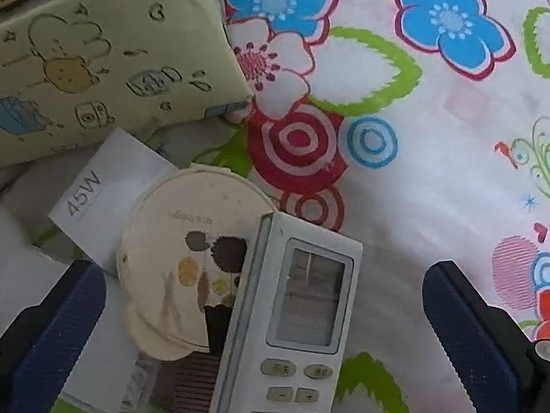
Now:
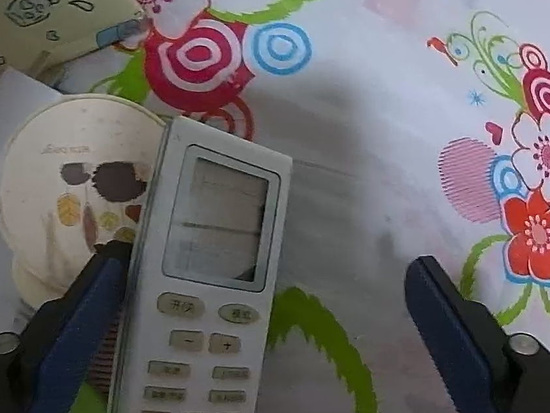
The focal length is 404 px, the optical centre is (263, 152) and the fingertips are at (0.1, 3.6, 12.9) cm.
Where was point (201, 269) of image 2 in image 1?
[294, 338]
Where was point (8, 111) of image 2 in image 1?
[119, 172]
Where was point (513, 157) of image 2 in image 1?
out of view
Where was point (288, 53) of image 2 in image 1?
[378, 149]
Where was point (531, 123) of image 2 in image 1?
out of view
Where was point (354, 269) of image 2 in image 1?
[412, 341]
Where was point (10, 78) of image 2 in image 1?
[118, 138]
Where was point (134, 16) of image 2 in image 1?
[245, 99]
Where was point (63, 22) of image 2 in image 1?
[178, 97]
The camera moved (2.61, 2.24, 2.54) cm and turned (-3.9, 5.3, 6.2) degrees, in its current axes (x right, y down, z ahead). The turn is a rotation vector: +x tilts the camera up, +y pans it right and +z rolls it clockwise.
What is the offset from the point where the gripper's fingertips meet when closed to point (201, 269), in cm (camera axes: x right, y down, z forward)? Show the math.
Same point in image 1: (294, 338)
Lens distortion: too large to triangulate
Estimated depth ≈ 11.2 cm
Right of the camera ≈ -1.8 cm
Down from the camera ≈ 3.4 cm
From the fingertips = (right, down, depth) − fingertips = (-1.8, 3.4, 11.2) − (0.1, 3.6, 12.9) = (-1.9, -0.2, -1.7) cm
Between the fingers? yes
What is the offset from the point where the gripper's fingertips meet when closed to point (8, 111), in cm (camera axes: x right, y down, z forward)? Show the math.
Same point in image 1: (119, 172)
Lens distortion: too large to triangulate
Estimated depth ≈ 14.1 cm
Right of the camera ≈ -10.4 cm
Down from the camera ≈ -1.7 cm
From the fingertips = (right, down, depth) − fingertips = (-10.4, -1.7, 14.1) − (0.1, 3.6, 12.9) = (-10.5, -5.3, 1.2) cm
Between the fingers? no
